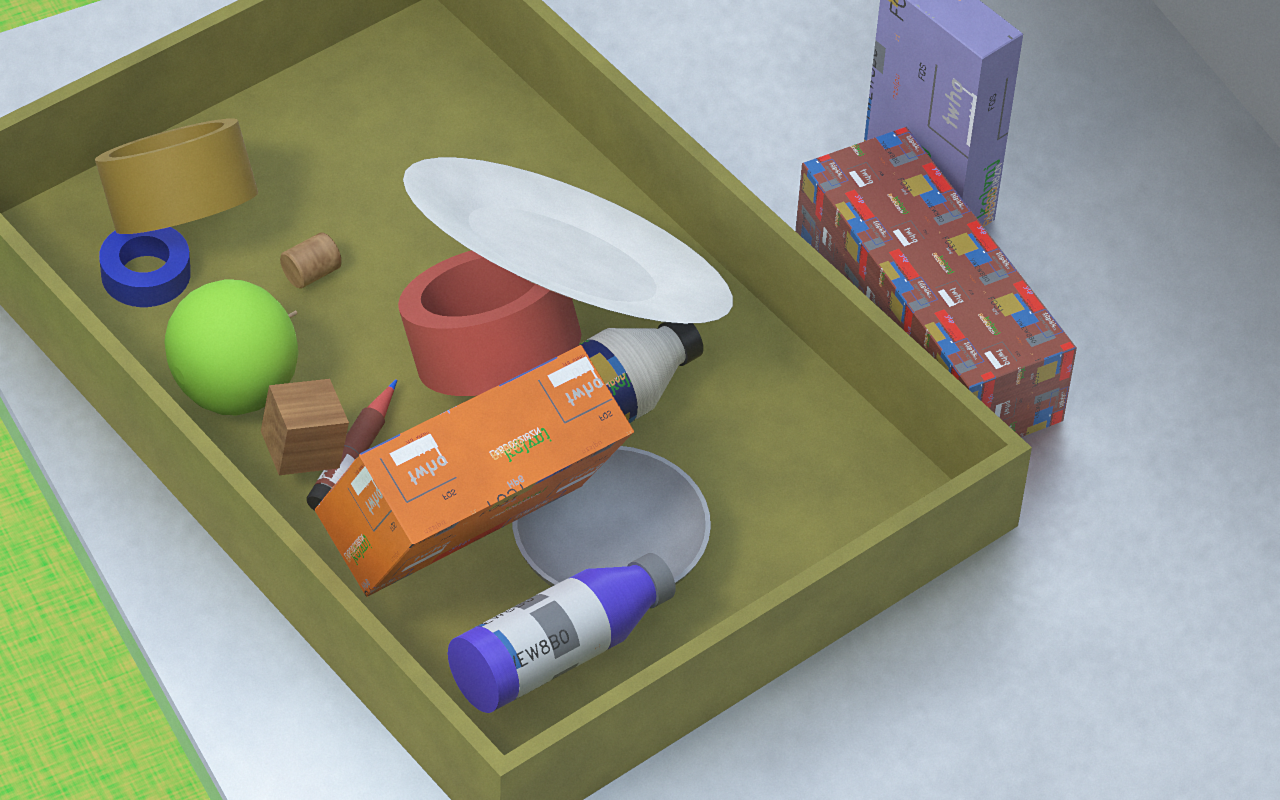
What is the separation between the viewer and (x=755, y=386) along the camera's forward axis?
248.0 cm

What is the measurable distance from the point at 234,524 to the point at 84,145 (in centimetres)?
34.6

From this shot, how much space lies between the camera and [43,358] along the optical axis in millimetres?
2477

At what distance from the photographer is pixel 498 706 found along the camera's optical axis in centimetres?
224.0

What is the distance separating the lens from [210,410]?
2.42 m

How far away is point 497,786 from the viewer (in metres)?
2.20

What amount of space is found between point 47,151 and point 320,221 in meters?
0.18

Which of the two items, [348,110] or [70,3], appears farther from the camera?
[70,3]

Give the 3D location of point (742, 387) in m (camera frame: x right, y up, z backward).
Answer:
(0.065, 0.008, -2.479)

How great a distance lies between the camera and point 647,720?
89.02 inches

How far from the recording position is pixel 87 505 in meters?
2.40

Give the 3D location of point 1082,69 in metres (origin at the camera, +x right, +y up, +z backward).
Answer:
(0.302, 0.225, -2.682)

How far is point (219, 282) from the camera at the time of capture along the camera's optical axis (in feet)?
7.93

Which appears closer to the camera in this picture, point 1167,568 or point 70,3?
point 1167,568

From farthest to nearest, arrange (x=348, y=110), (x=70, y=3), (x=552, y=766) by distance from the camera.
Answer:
(x=70, y=3)
(x=348, y=110)
(x=552, y=766)

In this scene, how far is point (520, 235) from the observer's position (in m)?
2.42

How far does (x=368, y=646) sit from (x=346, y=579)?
114mm

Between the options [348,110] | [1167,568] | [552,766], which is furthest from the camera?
[348,110]

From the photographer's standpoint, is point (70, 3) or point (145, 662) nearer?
point (145, 662)

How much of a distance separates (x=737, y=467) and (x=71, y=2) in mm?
1529

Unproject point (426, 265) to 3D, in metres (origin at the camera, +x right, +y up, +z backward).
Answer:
(-0.138, 0.087, -2.537)

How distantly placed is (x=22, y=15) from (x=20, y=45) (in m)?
1.12

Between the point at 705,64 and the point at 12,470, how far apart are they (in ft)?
3.19
